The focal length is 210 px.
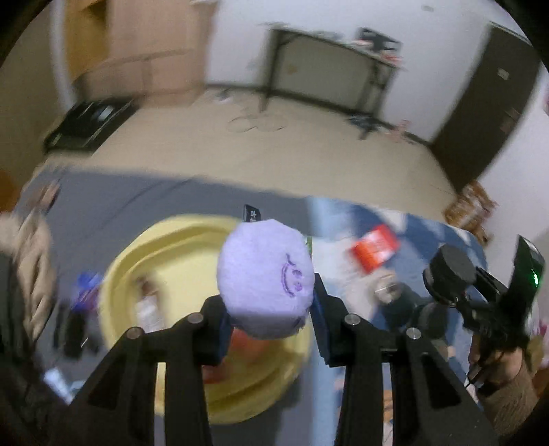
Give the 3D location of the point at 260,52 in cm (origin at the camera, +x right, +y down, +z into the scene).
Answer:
(-8.6, -146.1, 129.3)

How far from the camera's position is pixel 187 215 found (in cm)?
32.7

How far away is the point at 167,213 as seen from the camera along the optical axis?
1.050ft

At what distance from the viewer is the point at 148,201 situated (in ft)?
1.057

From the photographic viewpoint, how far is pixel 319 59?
135.5 cm

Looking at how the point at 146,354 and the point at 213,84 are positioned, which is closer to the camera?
the point at 146,354

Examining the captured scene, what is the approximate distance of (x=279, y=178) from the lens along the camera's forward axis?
1093 mm

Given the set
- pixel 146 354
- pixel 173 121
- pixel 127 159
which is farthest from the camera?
pixel 173 121

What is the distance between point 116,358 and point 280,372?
0.221 metres

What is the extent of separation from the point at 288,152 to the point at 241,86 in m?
0.964

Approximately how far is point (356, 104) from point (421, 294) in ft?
6.660

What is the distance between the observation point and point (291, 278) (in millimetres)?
97

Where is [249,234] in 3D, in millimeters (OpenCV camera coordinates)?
(-11, 3, 102)

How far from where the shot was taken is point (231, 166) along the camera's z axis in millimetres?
1063

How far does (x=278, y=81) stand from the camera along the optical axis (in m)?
1.559

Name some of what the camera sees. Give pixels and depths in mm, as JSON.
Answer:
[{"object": "red box", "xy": [376, 247], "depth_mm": 328}, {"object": "lilac plush ball", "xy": [265, 281], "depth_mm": 93}, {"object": "yellow tray", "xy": [178, 247], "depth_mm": 280}]

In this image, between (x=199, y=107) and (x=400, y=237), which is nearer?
(x=400, y=237)

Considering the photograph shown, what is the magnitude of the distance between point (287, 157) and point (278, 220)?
94.6 cm
